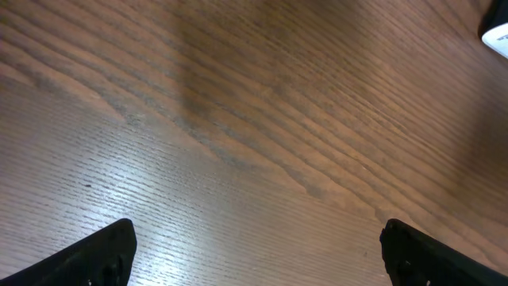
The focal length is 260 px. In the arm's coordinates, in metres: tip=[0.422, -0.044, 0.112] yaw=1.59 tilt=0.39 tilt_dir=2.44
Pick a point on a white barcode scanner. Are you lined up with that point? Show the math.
White barcode scanner: pixel (493, 31)
Spot straight below the gripper: (216, 160)
Gap right in the picture ≈ 0.248 m
Gap up in the picture ≈ 0.111 m
Picture right, in the arm's axes = (cos(yaw), sin(yaw)) = (cos(1.59), sin(1.59)) = (-0.019, 1.000)
Picture up, in the arm's axes = (-sin(yaw), cos(yaw)) = (-1.000, -0.019)
Move = gap right * picture right + gap up * picture up = 0.248 * (-0.019, 1.000) + 0.111 * (-1.000, -0.019) = (-0.116, 0.246) m
New position = tip + move = (0.422, -0.044) + (-0.116, 0.246) = (0.306, 0.202) m
Length of the move = sqrt((-0.116)^2 + 0.246^2) = 0.272 m
Lined up (within 0.02 m)? 0.272 >= 0.02, so no
